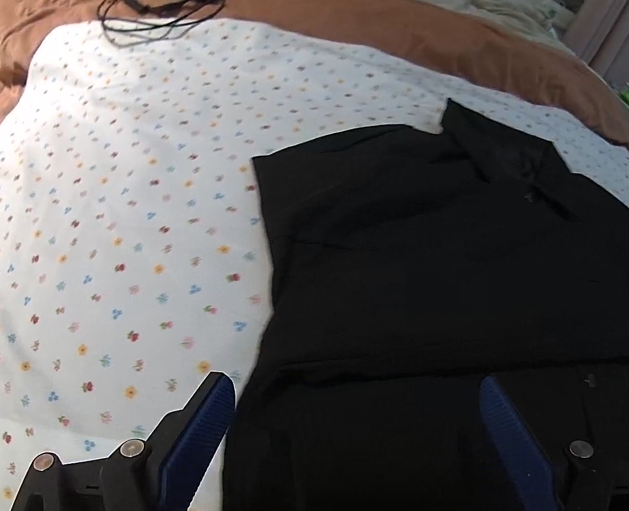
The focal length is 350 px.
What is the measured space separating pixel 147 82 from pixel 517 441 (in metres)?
0.47

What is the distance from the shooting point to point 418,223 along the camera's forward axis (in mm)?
248

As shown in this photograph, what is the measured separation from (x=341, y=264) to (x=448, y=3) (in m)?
0.73

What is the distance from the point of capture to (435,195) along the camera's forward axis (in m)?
0.27

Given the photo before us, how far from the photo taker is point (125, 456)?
66mm

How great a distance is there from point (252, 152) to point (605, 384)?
0.37 meters

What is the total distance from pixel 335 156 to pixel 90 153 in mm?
247

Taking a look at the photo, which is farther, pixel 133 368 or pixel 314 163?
pixel 314 163

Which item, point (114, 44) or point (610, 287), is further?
point (114, 44)

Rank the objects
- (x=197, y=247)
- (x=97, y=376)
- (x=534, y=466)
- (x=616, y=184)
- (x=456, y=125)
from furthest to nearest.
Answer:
(x=616, y=184), (x=456, y=125), (x=197, y=247), (x=97, y=376), (x=534, y=466)

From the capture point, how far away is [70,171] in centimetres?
27.4

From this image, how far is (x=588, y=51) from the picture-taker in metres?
0.93

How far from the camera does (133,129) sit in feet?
1.02

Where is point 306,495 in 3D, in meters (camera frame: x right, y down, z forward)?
(-0.007, 0.120, 0.144)

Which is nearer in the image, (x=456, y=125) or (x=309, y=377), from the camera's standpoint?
(x=309, y=377)

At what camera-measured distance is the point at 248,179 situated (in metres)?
0.29

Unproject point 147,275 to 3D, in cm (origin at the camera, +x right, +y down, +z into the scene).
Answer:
(-11.9, 1.3, 22.7)

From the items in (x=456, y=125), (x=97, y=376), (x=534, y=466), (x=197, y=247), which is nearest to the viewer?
(x=534, y=466)

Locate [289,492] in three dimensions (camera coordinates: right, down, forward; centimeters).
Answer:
(-1.6, 11.8, 14.5)

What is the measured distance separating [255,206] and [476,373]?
206mm

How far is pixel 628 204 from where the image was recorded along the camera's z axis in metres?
0.38

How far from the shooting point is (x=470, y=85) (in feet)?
1.51

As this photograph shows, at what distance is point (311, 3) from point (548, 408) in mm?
580
